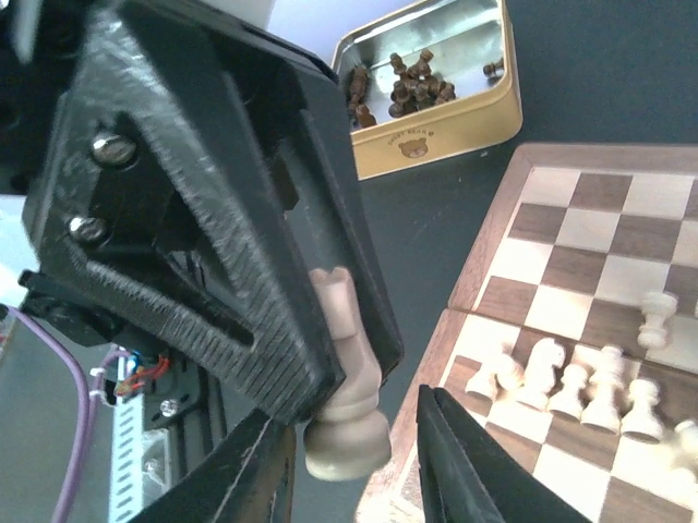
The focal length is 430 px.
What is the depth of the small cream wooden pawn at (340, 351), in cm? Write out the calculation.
True span: about 3.9 cm
Edges: (335, 268), (350, 479)
Span in the image = sqrt((350 - 335)^2 + (479 - 268)^2) = 212 px
Distance = focal length * true span / span in the image = 430 * 3.9 / 212 = 7.9 cm
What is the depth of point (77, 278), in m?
0.093
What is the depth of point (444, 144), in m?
0.377
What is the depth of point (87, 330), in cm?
35.1
